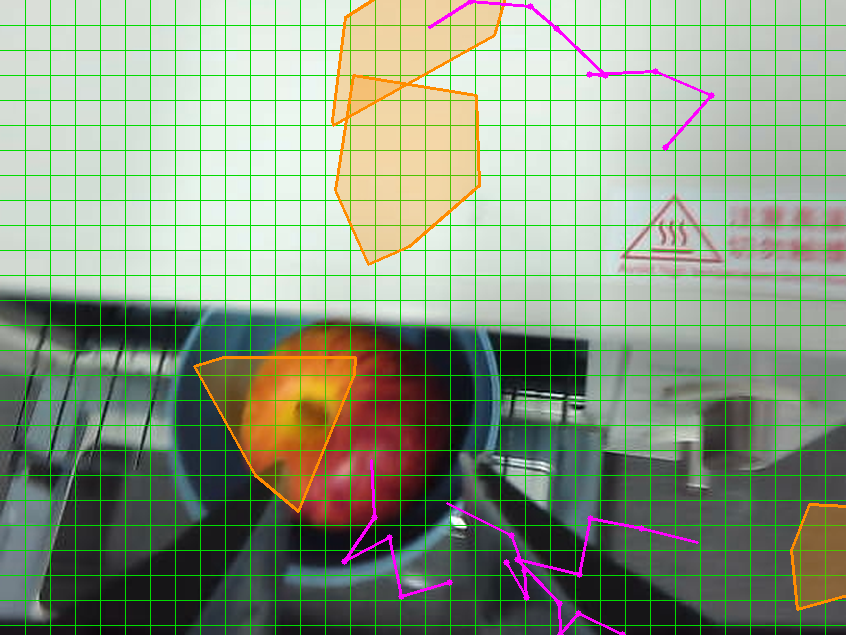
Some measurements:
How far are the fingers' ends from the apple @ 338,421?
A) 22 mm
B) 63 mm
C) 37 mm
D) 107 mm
D) 107 mm

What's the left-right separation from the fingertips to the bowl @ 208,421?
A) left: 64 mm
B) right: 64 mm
A) left: 64 mm

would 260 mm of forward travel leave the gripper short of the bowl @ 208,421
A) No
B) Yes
A) No

